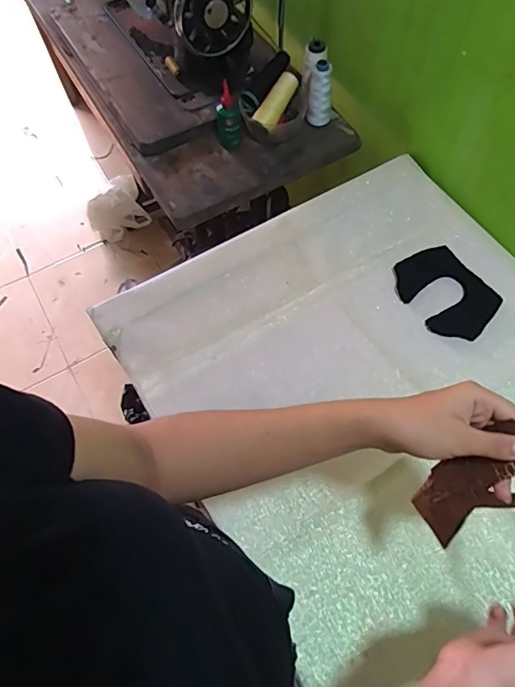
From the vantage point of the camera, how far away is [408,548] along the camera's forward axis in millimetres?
576

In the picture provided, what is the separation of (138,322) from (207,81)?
0.525m

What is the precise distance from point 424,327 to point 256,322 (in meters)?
0.251

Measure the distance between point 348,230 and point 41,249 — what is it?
1382 mm

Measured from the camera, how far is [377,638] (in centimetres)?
53.8

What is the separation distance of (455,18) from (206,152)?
457 mm

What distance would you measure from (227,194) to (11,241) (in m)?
1.284

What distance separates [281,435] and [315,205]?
0.532m

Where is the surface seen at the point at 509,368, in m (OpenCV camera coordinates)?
(0.360, 0.035, 0.674)

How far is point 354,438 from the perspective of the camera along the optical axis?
1.224 feet

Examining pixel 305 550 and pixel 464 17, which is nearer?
pixel 305 550

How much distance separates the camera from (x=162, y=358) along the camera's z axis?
0.710 metres

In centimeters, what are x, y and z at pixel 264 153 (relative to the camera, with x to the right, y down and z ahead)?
(1.3, -36.0, 90.2)

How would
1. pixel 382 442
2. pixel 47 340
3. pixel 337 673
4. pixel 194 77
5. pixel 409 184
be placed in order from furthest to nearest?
pixel 47 340 > pixel 194 77 > pixel 409 184 > pixel 337 673 > pixel 382 442

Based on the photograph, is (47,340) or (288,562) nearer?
(288,562)

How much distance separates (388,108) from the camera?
936mm

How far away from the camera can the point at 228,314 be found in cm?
73.7

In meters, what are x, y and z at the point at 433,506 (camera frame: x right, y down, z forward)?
(0.146, 0.135, 0.397)

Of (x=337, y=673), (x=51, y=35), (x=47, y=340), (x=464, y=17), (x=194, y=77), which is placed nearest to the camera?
(x=337, y=673)

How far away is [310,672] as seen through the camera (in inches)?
20.43

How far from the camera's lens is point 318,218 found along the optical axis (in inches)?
31.31

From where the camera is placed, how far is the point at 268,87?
0.879 metres

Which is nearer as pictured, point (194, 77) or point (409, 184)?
point (409, 184)
